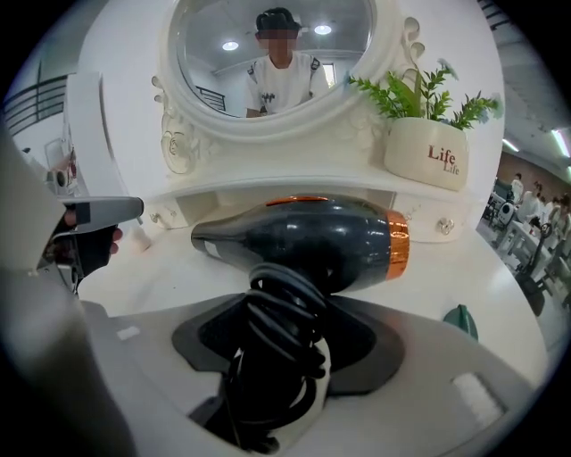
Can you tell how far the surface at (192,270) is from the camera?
0.17 m
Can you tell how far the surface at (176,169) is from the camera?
0.30 m
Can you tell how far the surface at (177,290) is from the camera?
0.14 m
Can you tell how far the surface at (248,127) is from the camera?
0.22 m
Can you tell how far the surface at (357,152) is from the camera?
0.22 m
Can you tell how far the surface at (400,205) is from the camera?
0.15 m
